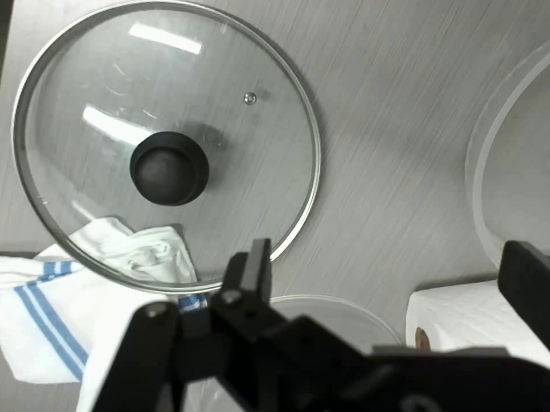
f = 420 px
1. For a loop over y counting up from 0 in top-left-origin pixel coordinates, which is reached first, the lid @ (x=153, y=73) or the round black knob?
the lid
2. In image coordinates where y increases downward, which object has the bigger y value: the lid or the round black knob?
the round black knob
3. If someone looks at this photo as it is, which side, left or right, should they search for the lid?
left
4. With col = int(2 * x / width), which index would the round black knob get, column 1 or column 0?
column 0
